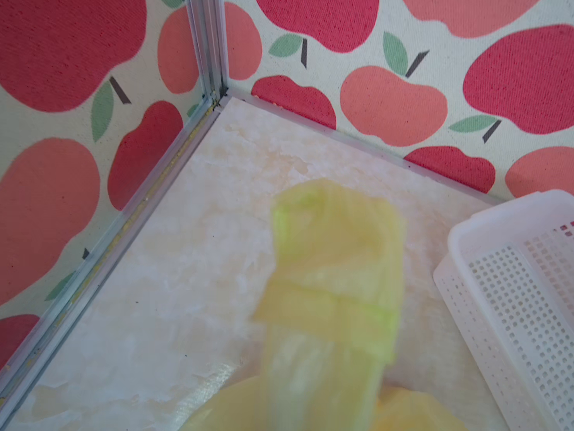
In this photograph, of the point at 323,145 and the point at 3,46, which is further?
the point at 323,145

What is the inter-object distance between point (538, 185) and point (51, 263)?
77.5 centimetres

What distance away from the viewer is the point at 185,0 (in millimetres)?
397

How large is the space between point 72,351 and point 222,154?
29.9 cm

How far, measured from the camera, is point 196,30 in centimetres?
43.1

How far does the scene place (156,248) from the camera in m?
0.371

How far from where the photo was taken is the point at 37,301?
13.78 inches

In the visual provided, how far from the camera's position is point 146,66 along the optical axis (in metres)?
0.372

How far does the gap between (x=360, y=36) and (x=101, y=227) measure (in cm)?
46.3

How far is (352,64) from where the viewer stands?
0.410 m

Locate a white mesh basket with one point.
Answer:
(508, 222)

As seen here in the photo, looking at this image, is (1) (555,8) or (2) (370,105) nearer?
(1) (555,8)

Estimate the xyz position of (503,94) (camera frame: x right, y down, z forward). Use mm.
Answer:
(326, -170, 358)

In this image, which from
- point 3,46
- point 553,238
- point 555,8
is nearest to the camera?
point 3,46

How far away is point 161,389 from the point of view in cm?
30.8

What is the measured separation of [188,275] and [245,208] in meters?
0.118

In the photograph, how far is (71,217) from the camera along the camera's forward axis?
0.349 m

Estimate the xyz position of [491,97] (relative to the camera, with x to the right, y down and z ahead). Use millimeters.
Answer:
(315, -170, 366)
